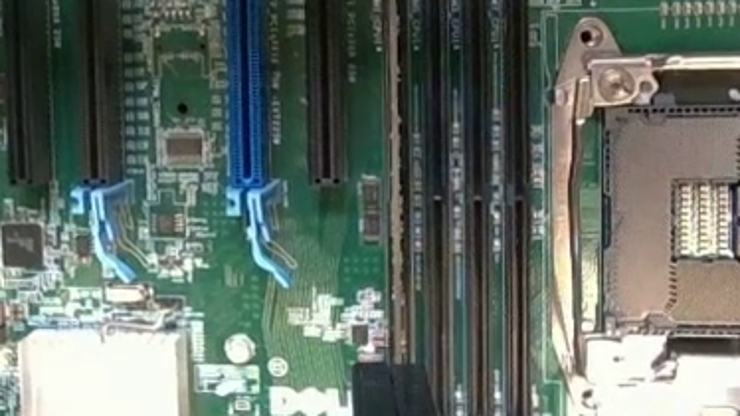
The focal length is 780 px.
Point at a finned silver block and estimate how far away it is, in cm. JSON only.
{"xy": [99, 403], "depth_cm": 20.9}
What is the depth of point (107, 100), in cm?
20.7
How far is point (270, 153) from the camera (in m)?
0.21
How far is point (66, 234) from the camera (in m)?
0.22
